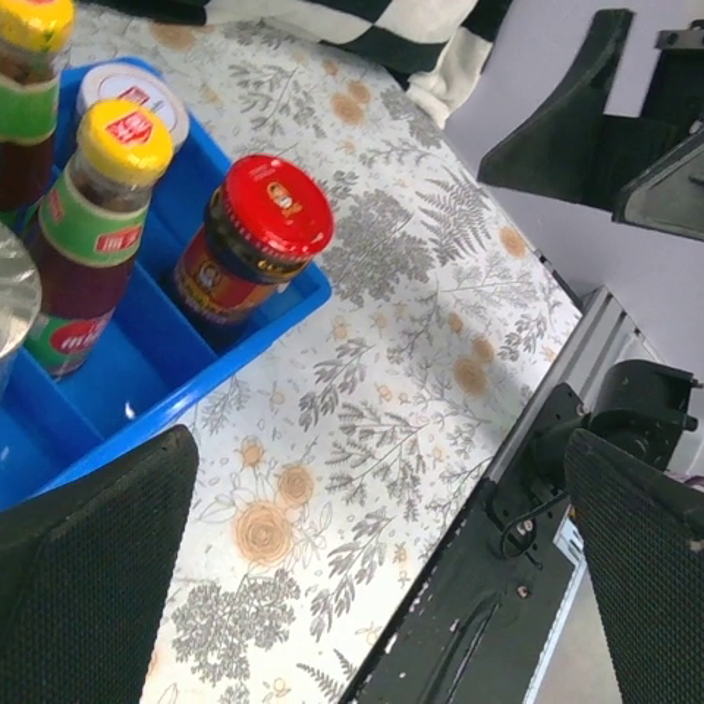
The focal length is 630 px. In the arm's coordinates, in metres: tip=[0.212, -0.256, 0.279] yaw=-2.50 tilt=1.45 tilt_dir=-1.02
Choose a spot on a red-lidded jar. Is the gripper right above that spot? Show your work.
Red-lidded jar: at (266, 231)
Spot straight below the gripper: (95, 608)
Error right in the image: about 0.011 m
Error up in the image: about 0.167 m
Image right, in the arm's axes = (cos(yaw), sin(yaw)) = (cos(-2.50), sin(-2.50)) = (-0.801, -0.598)
Image up, in the arm's axes = (-sin(yaw), cos(yaw)) = (0.598, -0.801)
Move = error right * image right + error up * image up = 0.011 * (-0.801, -0.598) + 0.167 * (0.598, -0.801) = (0.091, -0.140) m
New position = tip + move = (0.212, -0.256) + (0.091, -0.140) = (0.303, -0.396) m
Length of the move = sqrt(0.091^2 + (-0.140)^2) = 0.167 m
Lined up (within 0.02 m)? 0.167 >= 0.02, so no
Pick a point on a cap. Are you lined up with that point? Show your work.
Cap: at (122, 132)
Spot straight below the gripper: (95, 608)
Error right in the image: about -0.070 m (measured in the arm's xy plane; from this camera angle, the point appears right of the landing spot)
Error up in the image: about 0.131 m
Image right, in the arm's axes = (cos(yaw), sin(yaw)) = (cos(-2.50), sin(-2.50)) = (-0.801, -0.598)
Image up, in the arm's axes = (-sin(yaw), cos(yaw)) = (0.598, -0.801)
Move = error right * image right + error up * image up = -0.070 * (-0.801, -0.598) + 0.131 * (0.598, -0.801) = (0.134, -0.063) m
New position = tip + move = (0.212, -0.256) + (0.134, -0.063) = (0.346, -0.319) m
Length of the move = sqrt(0.134^2 + (-0.063)^2) = 0.148 m
Lined up (within 0.02 m)? 0.148 >= 0.02, so no
